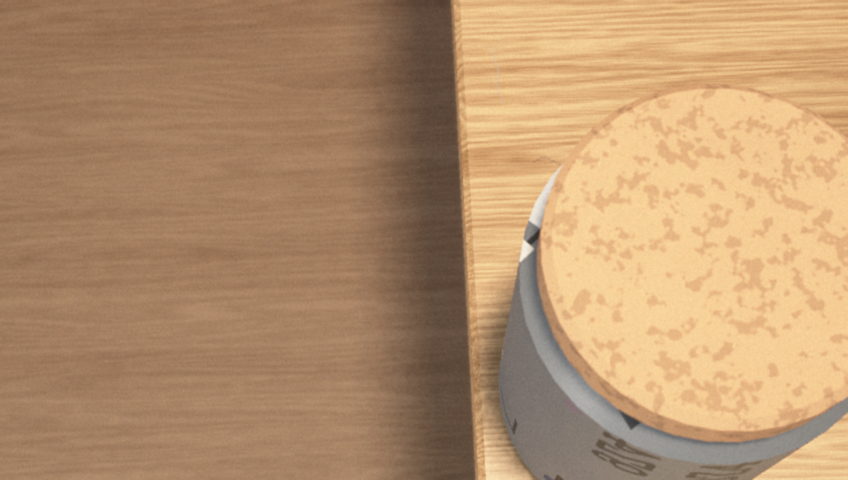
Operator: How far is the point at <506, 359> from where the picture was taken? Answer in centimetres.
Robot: 30.6 cm
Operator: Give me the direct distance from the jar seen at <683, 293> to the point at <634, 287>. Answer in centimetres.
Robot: 0.9 cm
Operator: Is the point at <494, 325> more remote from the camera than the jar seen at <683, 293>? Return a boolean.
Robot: true
